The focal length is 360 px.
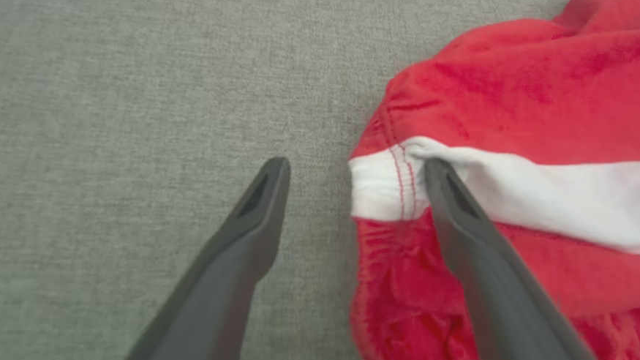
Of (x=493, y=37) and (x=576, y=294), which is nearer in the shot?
(x=576, y=294)

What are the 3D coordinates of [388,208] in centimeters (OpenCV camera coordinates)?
(1.9, 0.8, 10.1)

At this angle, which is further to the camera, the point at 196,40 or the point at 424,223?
the point at 196,40

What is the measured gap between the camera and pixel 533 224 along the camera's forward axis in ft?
0.32

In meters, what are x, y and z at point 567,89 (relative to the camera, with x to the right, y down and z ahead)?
(0.090, -0.032, 0.117)

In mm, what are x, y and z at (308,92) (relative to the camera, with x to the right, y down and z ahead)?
(-5, -36, 145)

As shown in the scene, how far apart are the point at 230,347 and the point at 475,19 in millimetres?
179

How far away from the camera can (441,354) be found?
0.11 meters

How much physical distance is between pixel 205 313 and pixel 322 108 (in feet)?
0.31

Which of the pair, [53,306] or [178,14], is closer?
[53,306]

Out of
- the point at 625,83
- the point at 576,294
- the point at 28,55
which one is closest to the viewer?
the point at 576,294

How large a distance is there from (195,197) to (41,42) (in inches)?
3.52

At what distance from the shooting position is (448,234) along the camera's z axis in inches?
3.16

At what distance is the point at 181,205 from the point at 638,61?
6.99 inches

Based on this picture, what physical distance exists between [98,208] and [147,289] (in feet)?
0.10

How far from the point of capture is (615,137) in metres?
0.11

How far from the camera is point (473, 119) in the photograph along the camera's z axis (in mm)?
111

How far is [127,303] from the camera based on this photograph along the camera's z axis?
11.9cm

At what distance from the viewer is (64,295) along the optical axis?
0.12 meters

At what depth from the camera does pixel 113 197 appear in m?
0.13

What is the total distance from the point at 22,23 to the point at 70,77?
3.5cm

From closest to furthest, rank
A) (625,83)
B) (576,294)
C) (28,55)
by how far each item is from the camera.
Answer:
(576,294)
(625,83)
(28,55)

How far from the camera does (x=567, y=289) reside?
0.315ft
